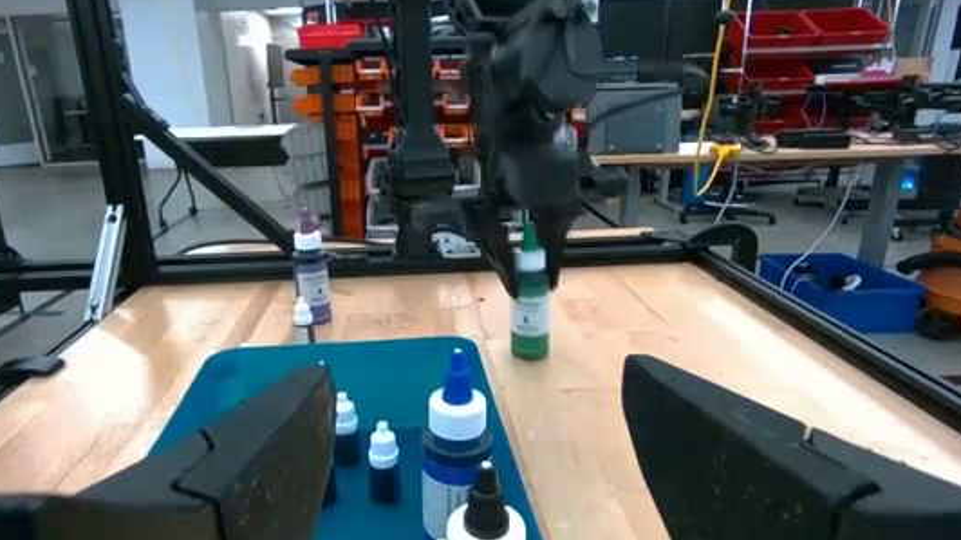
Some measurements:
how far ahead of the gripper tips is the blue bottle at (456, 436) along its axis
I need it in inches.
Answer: 5.3 inches forward.
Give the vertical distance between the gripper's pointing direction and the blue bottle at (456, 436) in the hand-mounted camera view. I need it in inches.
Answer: Should be 4.4 inches down.
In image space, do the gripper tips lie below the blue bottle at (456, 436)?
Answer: No.
